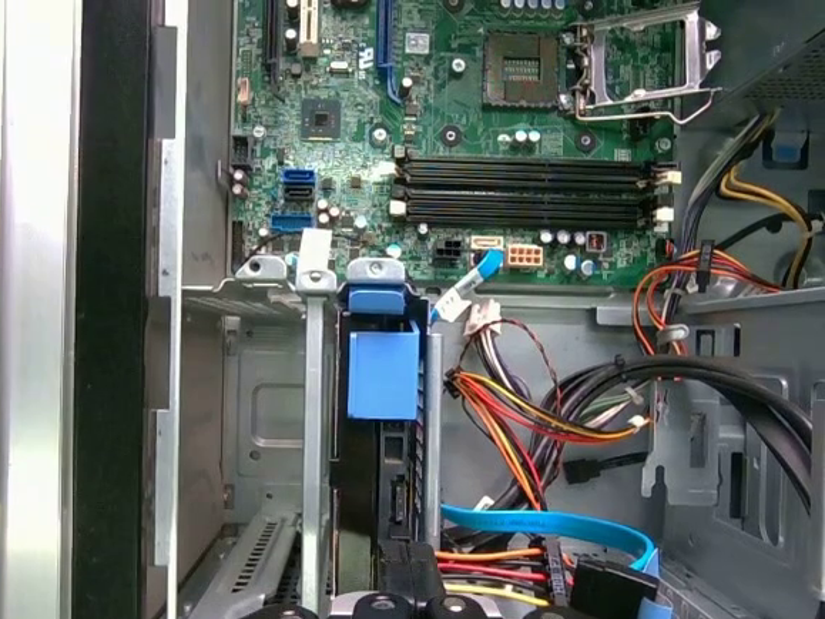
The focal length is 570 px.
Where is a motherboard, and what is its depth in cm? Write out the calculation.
Location: (405, 127)
Edge pixels: (232, 144), (674, 144)
Apparent span = 674 - 232 = 442 px
True span ≈ 24.1 cm
Distance from the camera = focal length * true span / apparent span = 570 * 24.1 / 442 = 31.1 cm
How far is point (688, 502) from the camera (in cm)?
26.8
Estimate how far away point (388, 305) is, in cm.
16.5
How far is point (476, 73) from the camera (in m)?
0.307
